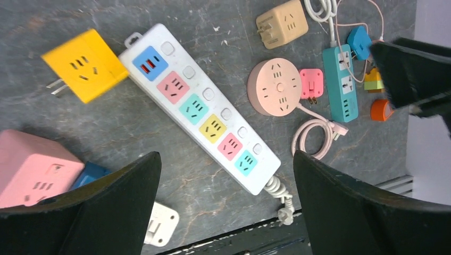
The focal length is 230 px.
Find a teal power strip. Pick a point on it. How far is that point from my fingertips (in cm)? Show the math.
Where the fingertips would meet: at (226, 157), depth ≈ 14.9 cm
Teal power strip: at (340, 85), depth ≈ 46.4 cm
Ahead = object depth - fingertip depth = 46.4 - 14.9 = 31.5 cm
Right of the fingertips ≈ 22.8 cm
Down from the fingertips ≈ -10.6 cm
Straight-line distance = sqrt(ahead^2 + right^2 + down^2) = sqrt(31.5^2 + 22.8^2 + (-10.6)^2) = 40.3 cm
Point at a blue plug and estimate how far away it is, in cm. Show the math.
Location: (359, 42)
Edges: (352, 29), (368, 57)
Size in pixels = sqrt((368 - 352)^2 + (57 - 29)^2) = 32 px
Real size ≈ 7.2 cm
Depth = focal length * real size / size in pixels = 230 * 7.2 / 32 = 51.8 cm
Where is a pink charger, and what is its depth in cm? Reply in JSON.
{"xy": [41, 168], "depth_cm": 22.2}
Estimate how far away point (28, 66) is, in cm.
26.5
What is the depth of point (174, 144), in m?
0.352
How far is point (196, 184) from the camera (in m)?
0.375
